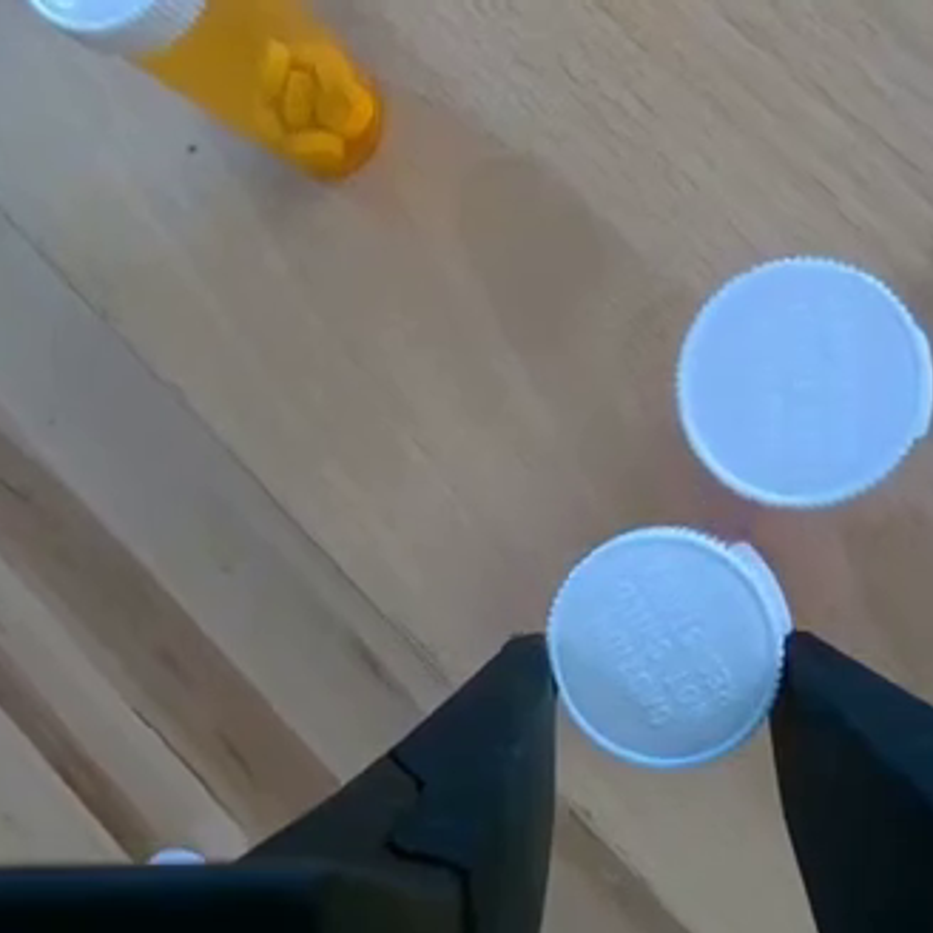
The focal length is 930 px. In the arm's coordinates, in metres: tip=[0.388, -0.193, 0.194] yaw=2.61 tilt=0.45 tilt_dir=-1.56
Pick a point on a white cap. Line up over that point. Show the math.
White cap: pixel (667, 630)
Spot straight below the gripper: (676, 670)
Gap right in the picture ≈ 0.001 m
Gap up in the picture ≈ 0.006 m
Picture right, in the arm's axes = (cos(yaw), sin(yaw)) = (cos(2.61), sin(2.61)) = (-0.862, 0.507)
Picture up, in the arm's axes = (-sin(yaw), cos(yaw)) = (-0.507, -0.862)
Move = gap right × picture right + gap up × picture up = 0.001 × (-0.862, 0.507) + 0.006 × (-0.507, -0.862) = (-0.004, -0.005) m
New position = tip + move = (0.388, -0.193) + (-0.004, -0.005) = (0.384, -0.198) m
Distance to move = √((-0.004)² + (-0.005)²) = 0.006 m
Lined up before the move (within 0.02 m)? 0.006 < 0.02, so yes
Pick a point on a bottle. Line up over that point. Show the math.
Bottle: pixel (243, 55)
Spot straight below the gripper: (676, 670)
Gap right in the picture ≈ -0.063 m
Gap up in the picture ≈ 0.085 m
Picture right, in the arm's axes = (cos(yaw), sin(yaw)) = (cos(2.61), sin(2.61)) = (-0.862, 0.507)
Picture up, in the arm's axes = (-sin(yaw), cos(yaw)) = (-0.507, -0.862)
Move = gap right × picture right + gap up × picture up = -0.063 × (-0.862, 0.507) + 0.085 × (-0.507, -0.862) = (0.011, -0.105) m
New position = tip + move = (0.388, -0.193) + (0.011, -0.105) = (0.399, -0.298) m
Distance to move = √(0.011² + (-0.105)²) = 0.106 m
Lined up before the move (within 0.02 m)? 0.106 ≥ 0.02, so no
